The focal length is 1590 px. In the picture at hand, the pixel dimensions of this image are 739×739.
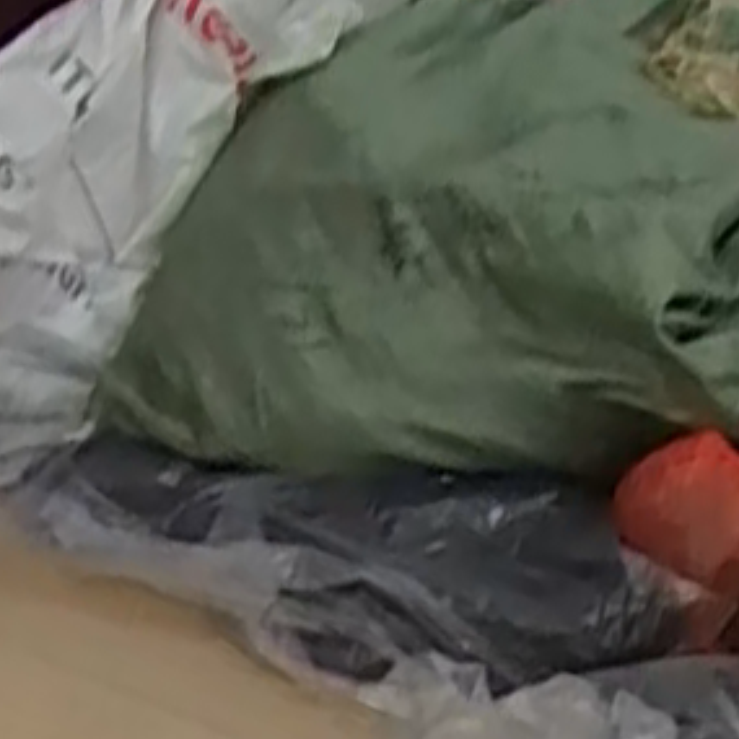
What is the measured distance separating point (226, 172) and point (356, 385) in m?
0.340

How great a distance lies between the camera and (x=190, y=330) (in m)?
1.413

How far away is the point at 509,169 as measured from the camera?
4.327ft

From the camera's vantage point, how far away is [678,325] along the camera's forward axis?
4.095 ft

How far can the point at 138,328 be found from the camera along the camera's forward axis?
144.9cm

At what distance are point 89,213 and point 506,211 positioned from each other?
0.366 metres

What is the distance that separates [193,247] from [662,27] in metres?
0.476

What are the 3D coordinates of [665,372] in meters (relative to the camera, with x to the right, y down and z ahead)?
(0.234, 0.002, 1.261)

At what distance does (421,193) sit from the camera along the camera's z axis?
1.347m

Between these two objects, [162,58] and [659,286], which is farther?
[162,58]

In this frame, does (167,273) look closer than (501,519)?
No

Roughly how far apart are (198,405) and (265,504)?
5.05 inches

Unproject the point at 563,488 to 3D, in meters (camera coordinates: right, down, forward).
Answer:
(0.150, 0.092, 1.218)

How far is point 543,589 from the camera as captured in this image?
1166 mm

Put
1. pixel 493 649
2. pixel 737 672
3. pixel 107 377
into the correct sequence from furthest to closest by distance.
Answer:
pixel 107 377
pixel 493 649
pixel 737 672

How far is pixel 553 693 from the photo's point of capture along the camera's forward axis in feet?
3.098

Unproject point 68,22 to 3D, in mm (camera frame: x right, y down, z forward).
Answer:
(-265, -304, 1430)

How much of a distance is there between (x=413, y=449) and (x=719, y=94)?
46.7 cm

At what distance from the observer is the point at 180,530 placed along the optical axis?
1.287 meters

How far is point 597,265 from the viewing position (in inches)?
50.02

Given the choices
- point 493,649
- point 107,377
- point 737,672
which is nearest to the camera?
point 737,672

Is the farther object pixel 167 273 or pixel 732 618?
pixel 167 273

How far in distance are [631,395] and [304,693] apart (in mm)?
350
